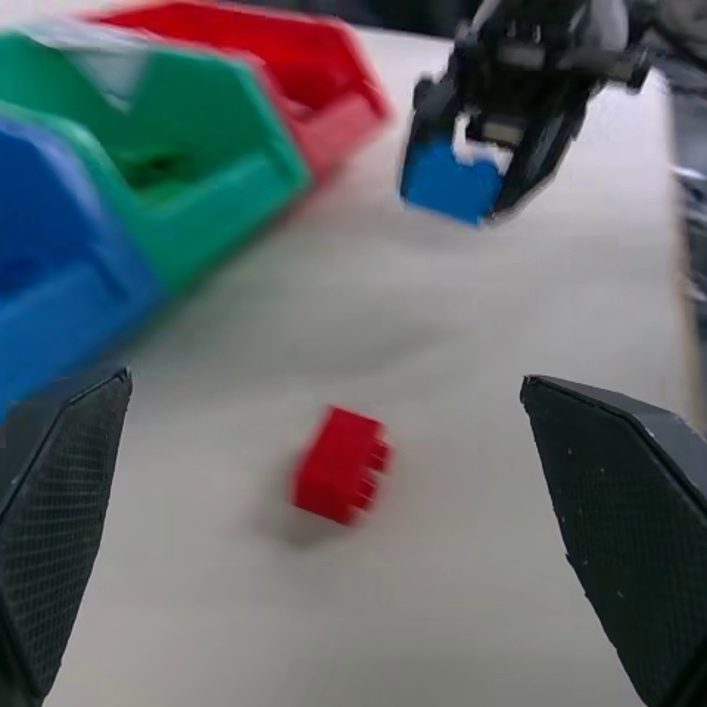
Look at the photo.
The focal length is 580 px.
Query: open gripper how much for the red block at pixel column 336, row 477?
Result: 23 mm
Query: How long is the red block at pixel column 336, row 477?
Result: 35 mm
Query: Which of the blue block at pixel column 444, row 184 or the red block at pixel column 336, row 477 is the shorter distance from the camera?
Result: The red block
